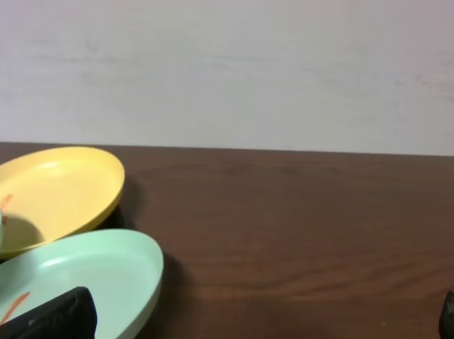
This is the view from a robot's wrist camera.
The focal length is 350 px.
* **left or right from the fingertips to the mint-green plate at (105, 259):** Left
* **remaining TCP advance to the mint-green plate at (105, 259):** 8 in
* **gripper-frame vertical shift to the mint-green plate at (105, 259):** Down: 5 in
